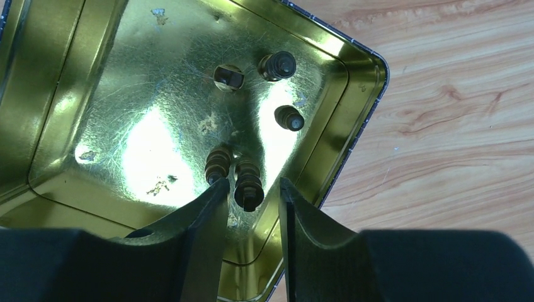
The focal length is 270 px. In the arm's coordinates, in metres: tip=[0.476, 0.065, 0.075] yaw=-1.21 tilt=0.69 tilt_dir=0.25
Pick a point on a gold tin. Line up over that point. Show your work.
Gold tin: pixel (352, 134)
Spot straight below the gripper: (253, 184)
Gap right in the image ≈ 0.053 m
Gap up in the image ≈ 0.028 m
Image right, in the arm's axes = (cos(yaw), sin(yaw)) = (cos(-1.21), sin(-1.21)) = (0.353, -0.936)
Image up, in the arm's axes = (-sin(yaw), cos(yaw)) = (0.936, 0.353)
Move = gap right * image right + gap up * image up = 0.053 * (0.353, -0.936) + 0.028 * (0.936, 0.353) = (0.045, -0.040) m
New position = tip + move = (0.476, 0.065) + (0.045, -0.040) = (0.521, 0.025) m
Length of the move = sqrt(0.045^2 + (-0.040)^2) = 0.060 m
Lined up before the move (within 0.02 m)? 0.060 >= 0.02, so no
